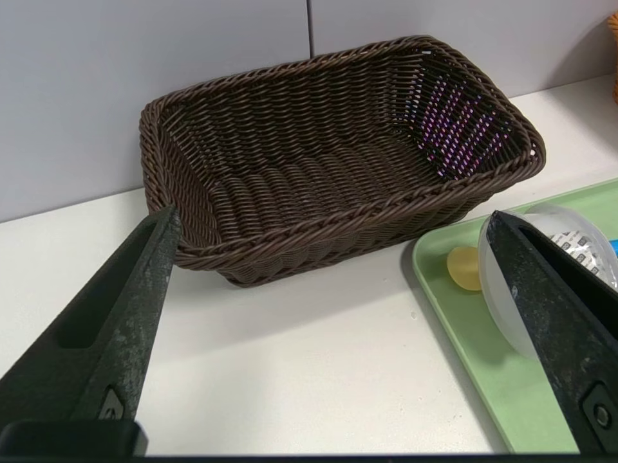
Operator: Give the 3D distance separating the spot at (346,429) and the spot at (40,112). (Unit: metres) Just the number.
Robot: 0.371
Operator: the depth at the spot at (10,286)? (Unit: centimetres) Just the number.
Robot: 39.1
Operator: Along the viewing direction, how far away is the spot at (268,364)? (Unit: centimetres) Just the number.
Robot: 32.5
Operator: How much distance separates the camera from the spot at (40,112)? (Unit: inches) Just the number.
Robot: 14.4
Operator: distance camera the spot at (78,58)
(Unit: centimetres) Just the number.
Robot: 34.1
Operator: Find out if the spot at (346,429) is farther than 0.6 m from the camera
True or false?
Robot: False
